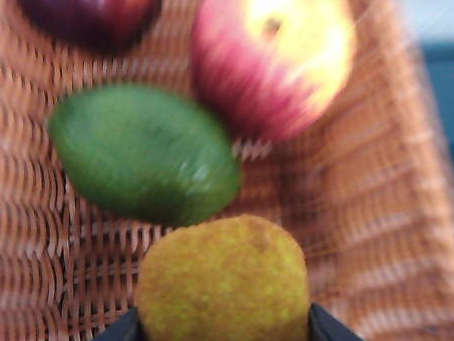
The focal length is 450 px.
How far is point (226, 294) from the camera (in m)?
0.110
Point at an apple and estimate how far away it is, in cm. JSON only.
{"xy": [274, 48], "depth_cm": 18.0}
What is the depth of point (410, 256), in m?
0.187
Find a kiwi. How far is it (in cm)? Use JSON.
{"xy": [224, 330], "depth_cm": 10.7}
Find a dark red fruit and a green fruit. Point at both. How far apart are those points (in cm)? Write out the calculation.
Dark red fruit: pixel (89, 0), depth ≈ 19.7 cm
Green fruit: pixel (145, 152), depth ≈ 17.7 cm
Difference across the image ≈ 7.3 cm
Depth difference = 19.7 - 17.7 = 2.0 cm
Straight-line distance = √(difference across the image² + depth difference²) = √(7.3² + 2.0²) = 7.6 cm
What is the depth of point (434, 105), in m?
0.265
